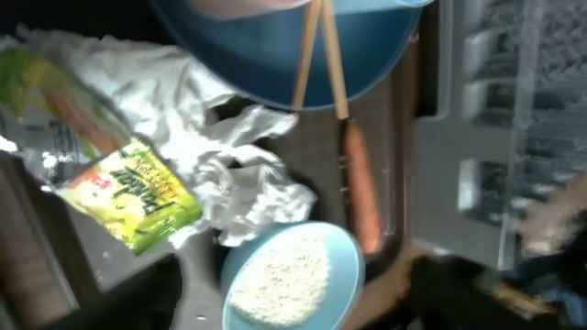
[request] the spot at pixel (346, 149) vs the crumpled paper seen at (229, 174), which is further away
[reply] Probably the spot at pixel (346, 149).
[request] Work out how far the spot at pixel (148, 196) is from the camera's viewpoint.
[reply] Approximately 7.3 inches.
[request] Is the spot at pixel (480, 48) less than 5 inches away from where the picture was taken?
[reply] No.
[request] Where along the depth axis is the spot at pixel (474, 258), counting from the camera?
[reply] Approximately 12.0 inches.
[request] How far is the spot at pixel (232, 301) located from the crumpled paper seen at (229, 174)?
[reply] Estimated: 4.5 inches.
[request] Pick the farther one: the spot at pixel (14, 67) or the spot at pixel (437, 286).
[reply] the spot at pixel (14, 67)
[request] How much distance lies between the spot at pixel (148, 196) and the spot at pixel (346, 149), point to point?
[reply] About 6.4 inches, straight-line.
